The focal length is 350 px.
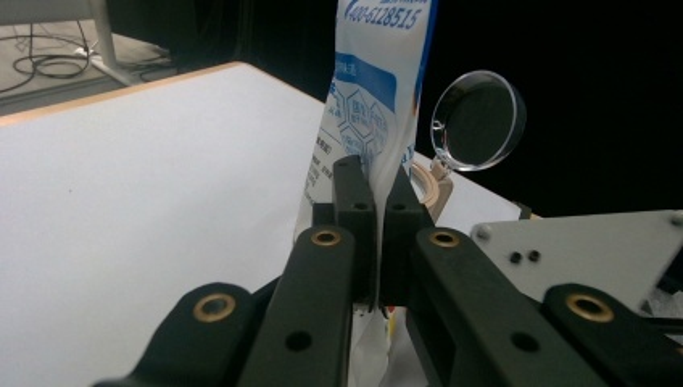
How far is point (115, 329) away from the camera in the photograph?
23.9cm

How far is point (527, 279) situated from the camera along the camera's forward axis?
147mm

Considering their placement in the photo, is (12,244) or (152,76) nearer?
(12,244)

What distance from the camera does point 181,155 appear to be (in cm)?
39.1

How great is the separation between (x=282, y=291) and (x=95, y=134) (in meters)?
0.422

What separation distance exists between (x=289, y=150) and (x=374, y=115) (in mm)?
352

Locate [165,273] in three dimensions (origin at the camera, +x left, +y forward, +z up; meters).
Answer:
(0.142, 0.279, -0.064)

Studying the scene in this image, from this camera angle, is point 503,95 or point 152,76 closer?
point 503,95

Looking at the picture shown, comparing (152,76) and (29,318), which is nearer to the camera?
(29,318)

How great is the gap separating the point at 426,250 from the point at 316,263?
0.075 feet

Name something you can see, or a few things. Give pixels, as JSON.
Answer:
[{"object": "pouch", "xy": [374, 89]}]

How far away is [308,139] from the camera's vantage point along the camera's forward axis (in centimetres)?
47.8

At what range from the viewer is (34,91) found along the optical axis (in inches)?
58.59

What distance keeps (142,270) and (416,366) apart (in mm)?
228

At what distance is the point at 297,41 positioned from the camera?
4.650 feet

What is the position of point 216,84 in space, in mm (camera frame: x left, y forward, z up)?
(191, 533, 167)

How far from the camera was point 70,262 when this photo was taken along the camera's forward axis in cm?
26.7

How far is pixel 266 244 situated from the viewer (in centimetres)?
32.6
